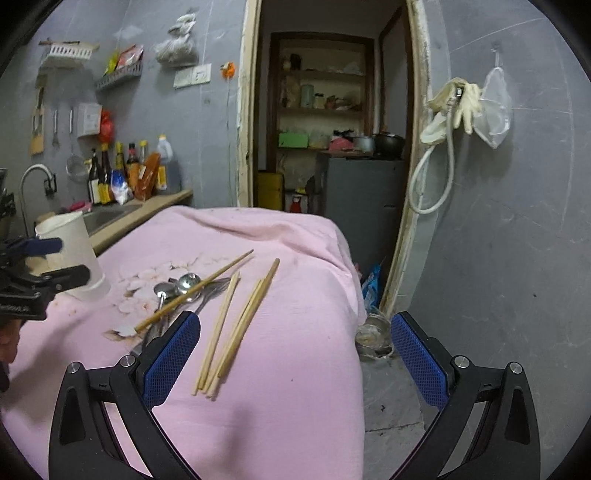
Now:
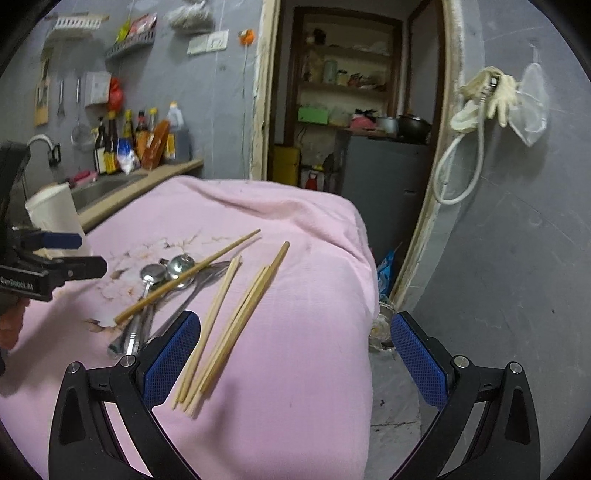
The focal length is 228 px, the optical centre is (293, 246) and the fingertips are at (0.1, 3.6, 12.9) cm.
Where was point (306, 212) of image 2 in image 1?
[292, 232]
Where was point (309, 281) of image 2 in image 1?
[299, 289]
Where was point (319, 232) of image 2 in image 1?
[304, 249]
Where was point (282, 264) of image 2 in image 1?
[275, 277]
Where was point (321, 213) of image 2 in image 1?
[305, 233]
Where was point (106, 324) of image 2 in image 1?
[126, 333]
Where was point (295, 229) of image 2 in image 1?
[283, 247]
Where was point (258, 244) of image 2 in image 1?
[253, 262]
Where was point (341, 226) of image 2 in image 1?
[323, 242]
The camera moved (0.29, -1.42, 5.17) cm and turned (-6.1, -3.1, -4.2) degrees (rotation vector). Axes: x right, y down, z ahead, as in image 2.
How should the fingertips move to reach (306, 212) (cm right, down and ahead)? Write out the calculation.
Match in image 1: (292, 232)
Lens distortion: small
Corrected for the turn = (292, 232) rotated by (6.1, 3.1, 4.2) degrees = (306, 208)
Shift in y = 208 − 212 = -4 px, too small to triangulate
Depth by eye ≈ 35.7 cm
Right of the camera = (x − centre x) × depth ÷ focal length = (306 − 293) × 35.7 ÷ 228 = 2.0 cm
Down from the camera = (y − centre y) × depth ÷ focal length = (212 − 246) × 35.7 ÷ 228 = -5.3 cm
Offset = (right, down, depth) − fingertips = (2.0, -5.3, 35.7) − (0.1, 3.6, 12.9) = (1.9, -8.9, 22.8) cm
If I closed now, would that point be between the fingertips? no
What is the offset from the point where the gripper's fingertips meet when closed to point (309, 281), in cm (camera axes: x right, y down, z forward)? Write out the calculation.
Match in image 1: (299, 289)
Lens distortion: small
Corrected for the turn = (299, 289) rotated by (6.1, 3.1, 4.2) degrees = (309, 265)
Shift in y = 265 − 281 = -16 px
Pixels from centre = 265 − 246 = 19 px
Depth = (focal length × move down − pixels from centre × move ahead) ÷ shift = (228 × (-1.42) − 19 × 5.17) ÷ (-16) = (-323.76 − 98.23) ÷ (-16) = -421.99 ÷ (-16) = 26.4 cm
Right of the camera = (x − centre x) × depth ÷ focal length = (309 − 293) × 26.4 ÷ 228 = 1.9 cm
Down from the camera = (y − centre y) × depth ÷ focal length = (281 − 246) × 26.4 ÷ 228 = 4.1 cm
Offset = (right, down, depth) − fingertips = (1.9, 4.1, 26.4) − (0.1, 3.6, 12.9) = (1.8, 0.5, 13.5) cm
If I closed now, would that point be between the fingertips? no
